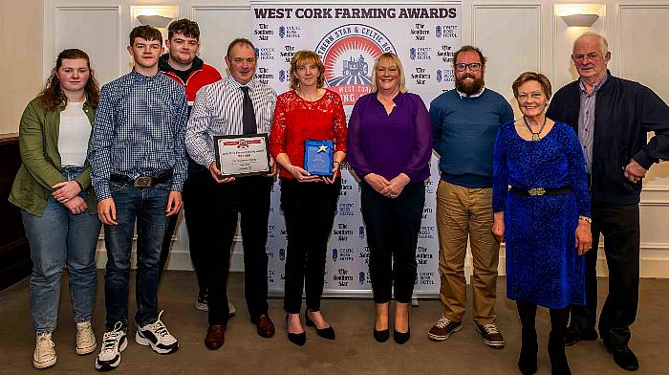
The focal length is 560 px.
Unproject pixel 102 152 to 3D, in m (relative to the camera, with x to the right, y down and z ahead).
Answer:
(-1.17, -0.18, 2.81)

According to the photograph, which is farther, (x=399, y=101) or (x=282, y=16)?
(x=282, y=16)

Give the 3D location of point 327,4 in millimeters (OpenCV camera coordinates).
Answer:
(-52, -1322, 4020)

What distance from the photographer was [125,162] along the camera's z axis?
112 inches

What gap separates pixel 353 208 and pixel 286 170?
1.13 meters

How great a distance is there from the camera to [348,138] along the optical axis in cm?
321

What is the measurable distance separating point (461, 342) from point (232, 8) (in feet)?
10.8

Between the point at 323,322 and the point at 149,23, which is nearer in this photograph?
the point at 323,322

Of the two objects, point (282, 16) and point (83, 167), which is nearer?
point (83, 167)

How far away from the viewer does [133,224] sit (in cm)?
299

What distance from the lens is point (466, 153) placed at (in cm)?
319

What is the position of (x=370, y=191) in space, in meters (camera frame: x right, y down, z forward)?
(0.20, 0.02, 3.16)

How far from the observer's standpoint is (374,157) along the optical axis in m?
3.13

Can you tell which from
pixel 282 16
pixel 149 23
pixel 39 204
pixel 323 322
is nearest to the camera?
pixel 39 204

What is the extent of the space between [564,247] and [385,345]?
45.5 inches

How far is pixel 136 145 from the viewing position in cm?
286

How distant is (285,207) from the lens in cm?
317

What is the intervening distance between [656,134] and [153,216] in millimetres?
2725

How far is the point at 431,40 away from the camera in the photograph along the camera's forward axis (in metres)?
4.01

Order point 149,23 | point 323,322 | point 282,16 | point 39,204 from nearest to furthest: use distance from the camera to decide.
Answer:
point 39,204 → point 323,322 → point 282,16 → point 149,23

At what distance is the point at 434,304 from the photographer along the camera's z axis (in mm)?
4031

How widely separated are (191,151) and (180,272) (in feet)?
7.11

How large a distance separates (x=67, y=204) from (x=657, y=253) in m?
4.54
